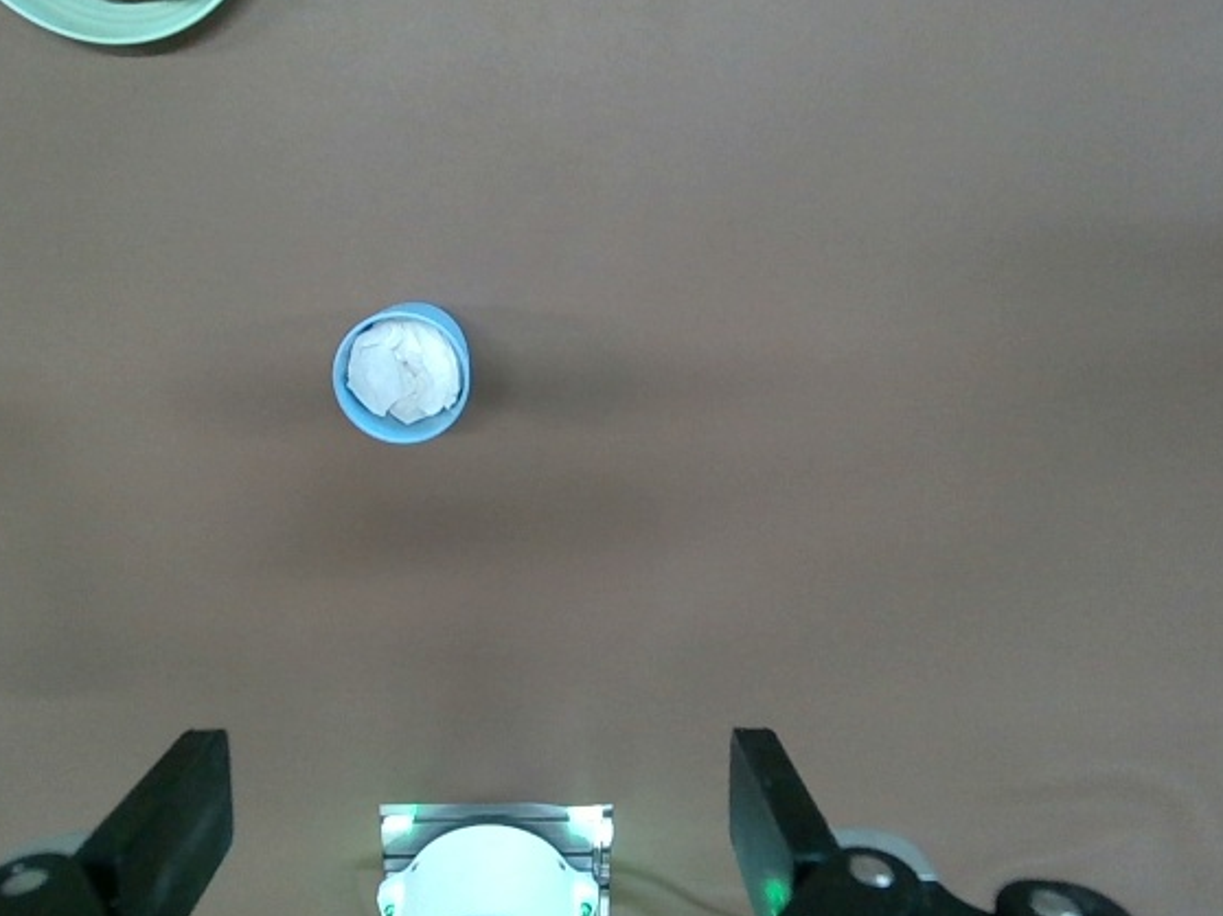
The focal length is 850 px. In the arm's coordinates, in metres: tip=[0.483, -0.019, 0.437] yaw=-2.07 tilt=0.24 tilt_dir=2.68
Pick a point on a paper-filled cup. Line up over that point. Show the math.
Paper-filled cup: at (406, 375)
Spot straight below the gripper: (513, 308)
Gap right in the picture: about -0.066 m
Gap up in the picture: about -0.026 m
Picture right, in the arm's axes = (cos(yaw), sin(yaw)) = (cos(-2.07), sin(-2.07)) = (-0.479, -0.878)
Picture up, in the arm's axes = (-sin(yaw), cos(yaw)) = (0.878, -0.479)
Move = gap right * picture right + gap up * picture up = -0.066 * (-0.479, -0.878) + (-0.026) * (0.878, -0.479) = (0.009, 0.070) m
Goal = tip + move = (0.483, -0.019) + (0.009, 0.070) = (0.492, 0.051) m
Length of the move = sqrt(0.009^2 + 0.070^2) = 0.071 m
Lined up to begin with (within 0.02 m)? 0.071 >= 0.02, so no
